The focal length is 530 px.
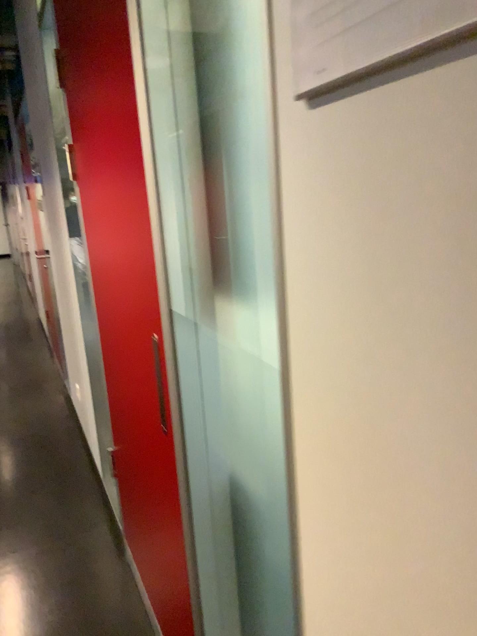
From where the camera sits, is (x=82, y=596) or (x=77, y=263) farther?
(x=77, y=263)

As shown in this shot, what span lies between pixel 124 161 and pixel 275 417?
637 millimetres

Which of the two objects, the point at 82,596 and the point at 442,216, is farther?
the point at 82,596

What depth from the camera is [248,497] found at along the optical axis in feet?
3.48

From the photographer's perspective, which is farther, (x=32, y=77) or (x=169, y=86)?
(x=32, y=77)

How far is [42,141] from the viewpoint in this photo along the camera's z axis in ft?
7.48

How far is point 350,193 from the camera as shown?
44 cm

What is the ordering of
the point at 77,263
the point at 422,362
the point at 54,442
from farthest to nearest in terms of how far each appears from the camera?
the point at 54,442
the point at 77,263
the point at 422,362

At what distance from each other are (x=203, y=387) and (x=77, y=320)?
6.42ft

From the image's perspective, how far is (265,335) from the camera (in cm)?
89

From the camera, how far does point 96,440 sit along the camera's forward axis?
8.46ft

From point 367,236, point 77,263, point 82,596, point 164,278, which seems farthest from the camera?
point 77,263

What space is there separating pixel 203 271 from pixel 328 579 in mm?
581

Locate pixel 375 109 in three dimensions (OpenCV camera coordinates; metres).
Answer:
(0.10, -0.15, 0.40)

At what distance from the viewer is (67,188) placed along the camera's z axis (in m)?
2.39

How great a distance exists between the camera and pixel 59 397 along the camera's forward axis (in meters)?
4.06

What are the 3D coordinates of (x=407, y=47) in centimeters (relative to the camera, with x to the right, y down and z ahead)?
(11, -17, 34)

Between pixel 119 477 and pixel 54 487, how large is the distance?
1170 mm

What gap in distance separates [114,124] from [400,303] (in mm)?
993

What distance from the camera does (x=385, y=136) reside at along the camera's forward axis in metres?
0.39

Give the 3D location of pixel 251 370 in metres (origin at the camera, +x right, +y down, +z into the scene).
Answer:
(0.03, 0.11, 0.98)

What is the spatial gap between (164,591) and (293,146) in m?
1.31

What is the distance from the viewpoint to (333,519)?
533 mm
